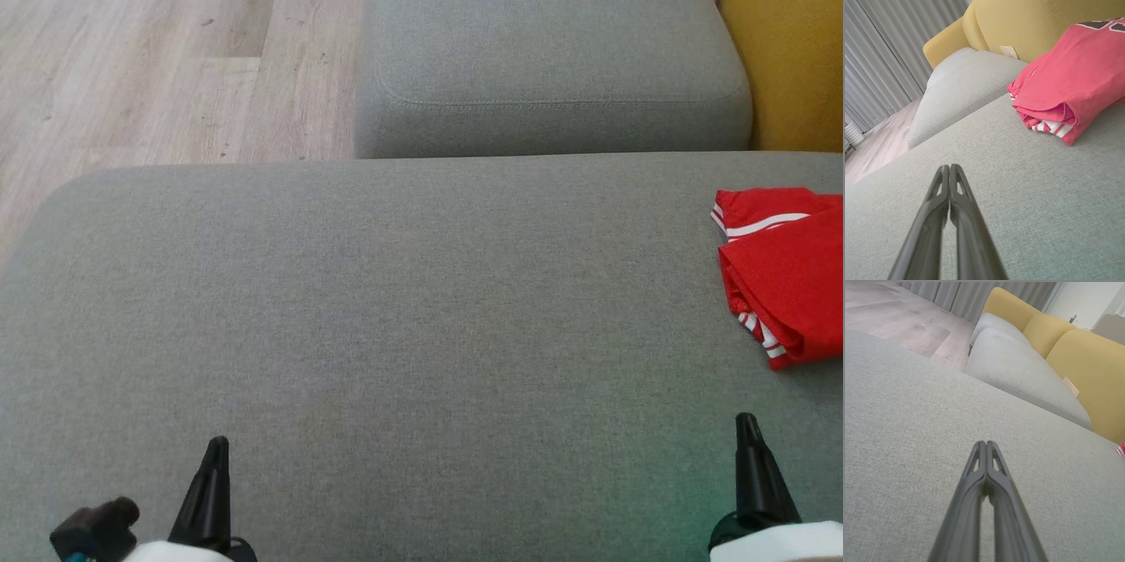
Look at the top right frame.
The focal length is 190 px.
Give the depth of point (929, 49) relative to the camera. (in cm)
approximately 266.6 cm

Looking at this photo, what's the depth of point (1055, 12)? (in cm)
approximately 54.8 cm

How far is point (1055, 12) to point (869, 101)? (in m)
approximately 3.982 m

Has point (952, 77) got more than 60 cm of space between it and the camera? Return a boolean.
true

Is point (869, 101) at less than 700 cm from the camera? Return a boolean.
true

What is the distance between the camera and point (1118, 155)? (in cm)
approximately 20.4 cm

